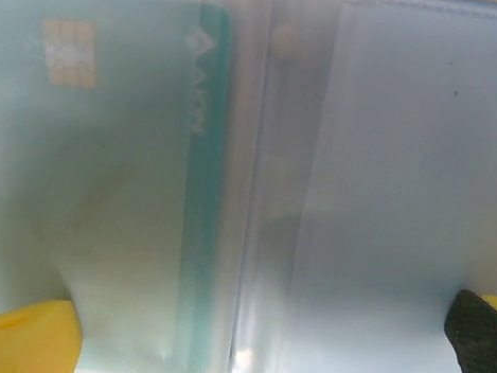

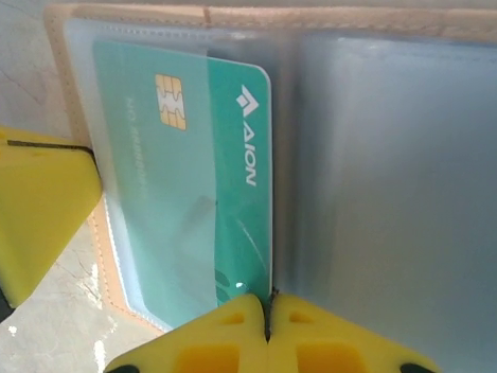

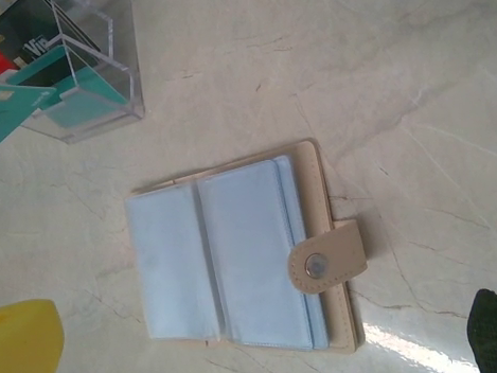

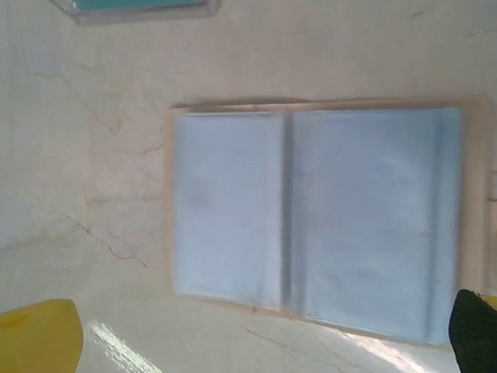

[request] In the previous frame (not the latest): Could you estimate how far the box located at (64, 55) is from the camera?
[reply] around 26.2 centimetres
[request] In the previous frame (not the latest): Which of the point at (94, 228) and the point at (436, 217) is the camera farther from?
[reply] the point at (94, 228)
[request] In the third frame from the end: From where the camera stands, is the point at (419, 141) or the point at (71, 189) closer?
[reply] the point at (419, 141)
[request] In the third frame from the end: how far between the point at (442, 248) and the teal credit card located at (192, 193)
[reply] around 5.4 centimetres
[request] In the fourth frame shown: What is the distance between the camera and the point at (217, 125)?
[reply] around 20.7 centimetres
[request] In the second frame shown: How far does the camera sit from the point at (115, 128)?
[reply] around 10.9 centimetres
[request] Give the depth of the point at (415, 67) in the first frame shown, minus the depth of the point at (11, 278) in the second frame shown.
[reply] -2.1 centimetres
